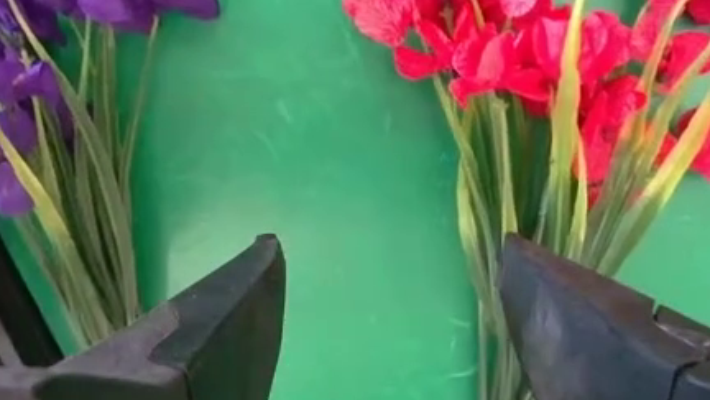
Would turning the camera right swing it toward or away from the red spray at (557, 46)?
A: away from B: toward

B

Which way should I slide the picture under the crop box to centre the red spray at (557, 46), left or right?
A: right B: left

B

